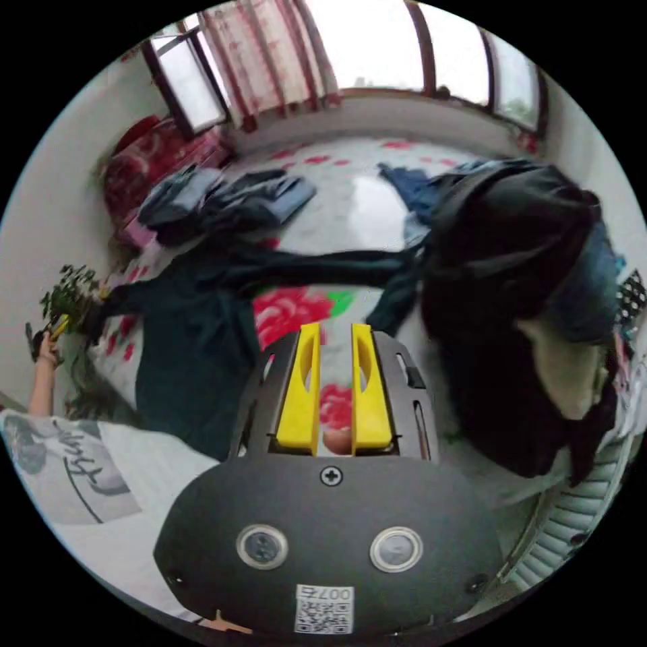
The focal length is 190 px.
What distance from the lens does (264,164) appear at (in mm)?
1118

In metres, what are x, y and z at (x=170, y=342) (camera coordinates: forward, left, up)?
(0.524, 0.533, -0.040)

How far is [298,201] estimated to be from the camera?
0.658m

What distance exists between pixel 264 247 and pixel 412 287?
1.688 ft

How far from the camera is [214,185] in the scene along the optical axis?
2.293 feet

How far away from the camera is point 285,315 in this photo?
493 millimetres

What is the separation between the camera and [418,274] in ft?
1.498

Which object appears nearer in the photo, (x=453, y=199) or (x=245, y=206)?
(x=453, y=199)

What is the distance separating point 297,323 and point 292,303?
0.065m

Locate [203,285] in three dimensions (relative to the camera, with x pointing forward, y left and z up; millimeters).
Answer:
(602, 448, 165)

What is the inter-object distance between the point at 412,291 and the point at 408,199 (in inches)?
18.87

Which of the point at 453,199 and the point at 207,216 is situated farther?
the point at 207,216

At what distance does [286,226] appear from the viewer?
2.194ft

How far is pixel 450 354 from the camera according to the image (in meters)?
0.363

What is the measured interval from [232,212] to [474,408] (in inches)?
36.39

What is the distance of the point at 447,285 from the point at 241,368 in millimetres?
478

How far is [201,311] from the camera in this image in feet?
1.782

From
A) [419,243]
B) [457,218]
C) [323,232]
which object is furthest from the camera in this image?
[323,232]

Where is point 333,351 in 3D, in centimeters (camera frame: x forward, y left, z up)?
(42.7, -2.0, -4.8)

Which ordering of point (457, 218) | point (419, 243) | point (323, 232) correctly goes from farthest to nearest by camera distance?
point (323, 232) → point (419, 243) → point (457, 218)

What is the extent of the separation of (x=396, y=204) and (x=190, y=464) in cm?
112.1

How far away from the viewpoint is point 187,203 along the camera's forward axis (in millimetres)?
600

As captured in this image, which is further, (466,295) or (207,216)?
(207,216)
